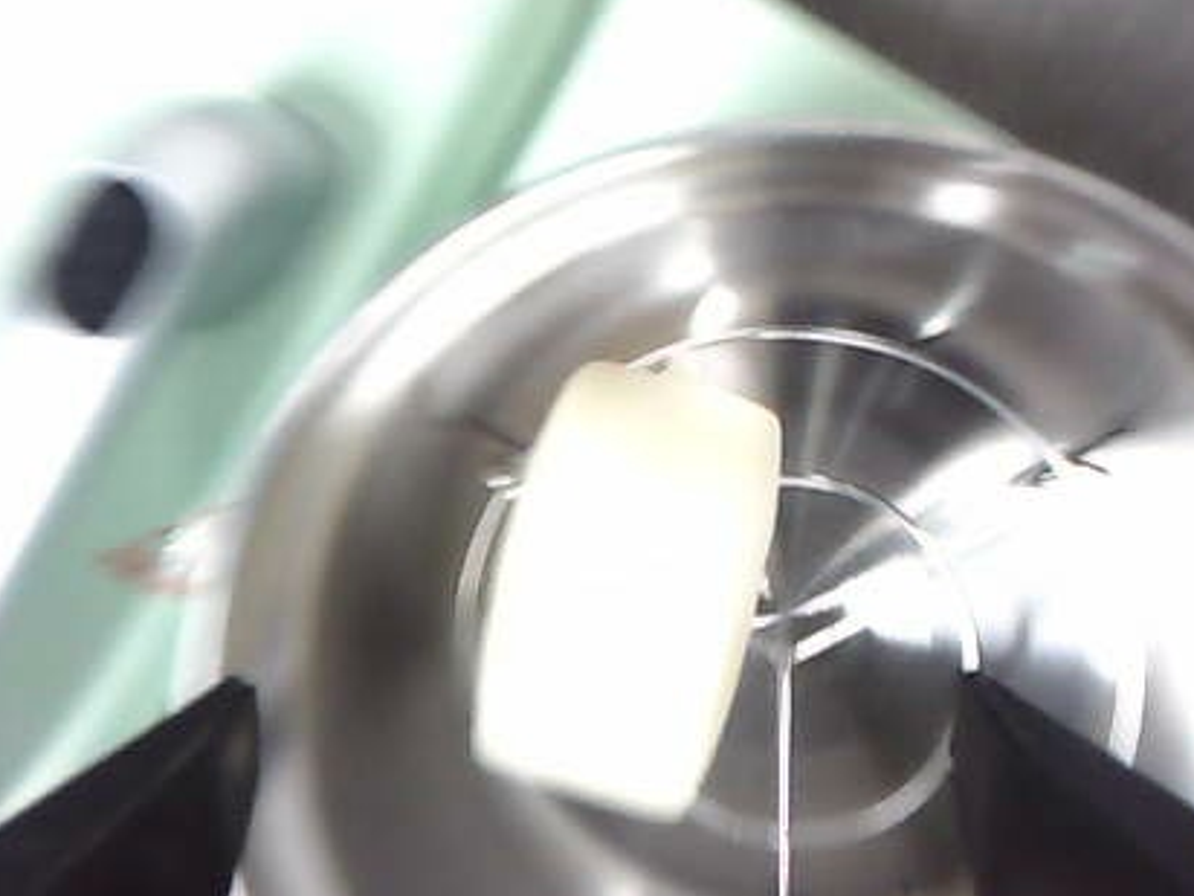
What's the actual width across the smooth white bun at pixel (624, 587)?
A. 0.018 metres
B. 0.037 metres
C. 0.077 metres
B.

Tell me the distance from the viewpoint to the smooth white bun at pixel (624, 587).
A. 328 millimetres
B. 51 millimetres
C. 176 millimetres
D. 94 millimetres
C.

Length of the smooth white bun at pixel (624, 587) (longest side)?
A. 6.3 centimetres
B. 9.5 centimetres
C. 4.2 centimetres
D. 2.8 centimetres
A.

